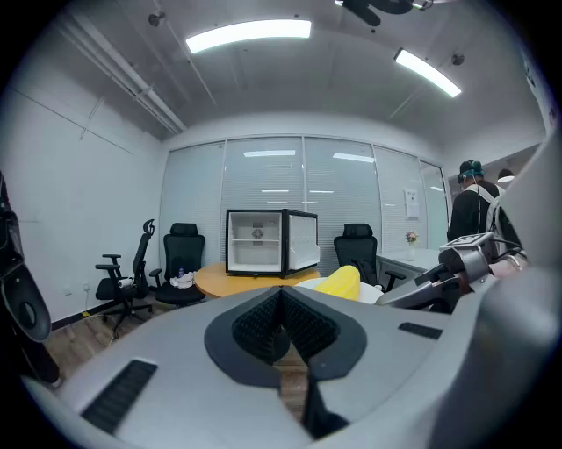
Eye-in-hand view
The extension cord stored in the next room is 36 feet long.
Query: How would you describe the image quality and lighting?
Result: Wide fisheye view, bright ceiling lights, blurry close foreground
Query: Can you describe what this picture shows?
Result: A fisheye view over a gripper shows an office-like room with black chairs, a small black-and-white cabinet on a wooden table, a yellow item, and a person standing at the right.
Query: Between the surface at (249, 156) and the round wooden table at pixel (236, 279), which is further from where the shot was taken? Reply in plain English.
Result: Of the pair the round wooden table at pixel (236, 279) and the surface at (249, 156), the one farther out is the surface at (249, 156).
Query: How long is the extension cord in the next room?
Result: 36 feet
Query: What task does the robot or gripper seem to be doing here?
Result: It seems to be handling a yellow item near a small open-fronted cabinet on a table.
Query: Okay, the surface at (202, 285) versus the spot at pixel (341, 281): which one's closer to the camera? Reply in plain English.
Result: Checking the surface at (202, 285) against the spot at pixel (341, 281), the one with less depth is the spot at pixel (341, 281).
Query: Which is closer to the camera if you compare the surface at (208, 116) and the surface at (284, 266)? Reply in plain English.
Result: Of the surface at (208, 116) and the surface at (284, 266), the one in front from the camera's view is the surface at (284, 266).
